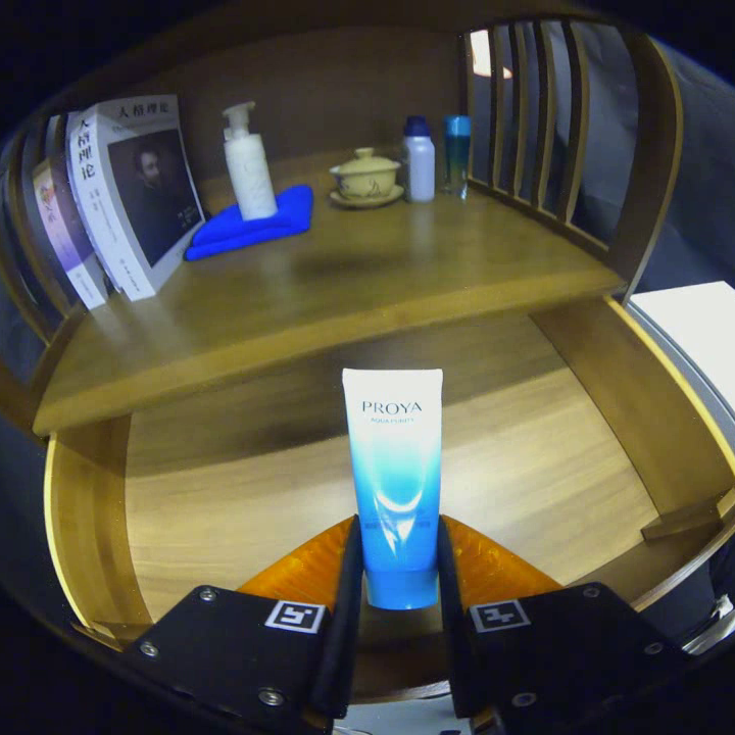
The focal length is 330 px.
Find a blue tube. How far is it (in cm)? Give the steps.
Position in the image: (391, 396)
Edges: (355, 488), (439, 488)
Size in the image = 439 - 355 = 84 px
Actual size ~ 3.2 cm
Distance = focal length * actual size / size in the image = 330 * 3.2 / 84 = 12.6 cm
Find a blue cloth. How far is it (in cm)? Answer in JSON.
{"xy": [228, 233], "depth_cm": 28.3}
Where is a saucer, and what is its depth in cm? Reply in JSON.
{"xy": [363, 202], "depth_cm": 32.3}
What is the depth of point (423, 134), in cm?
27.1
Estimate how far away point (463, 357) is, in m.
0.338
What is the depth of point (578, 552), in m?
0.205
